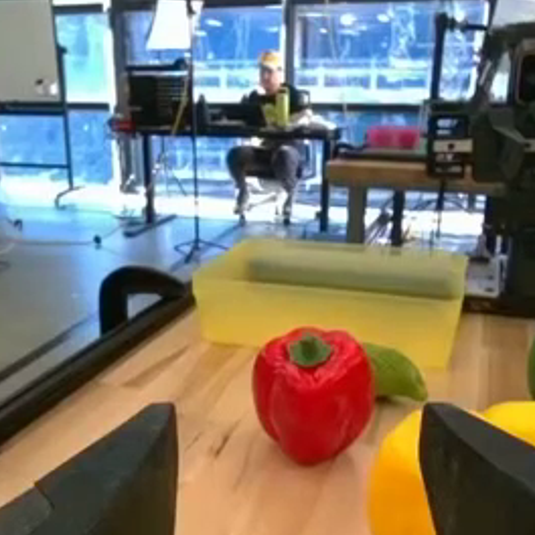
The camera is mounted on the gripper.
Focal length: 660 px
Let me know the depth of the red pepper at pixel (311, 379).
41.4 centimetres
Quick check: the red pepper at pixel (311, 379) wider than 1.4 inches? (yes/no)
yes
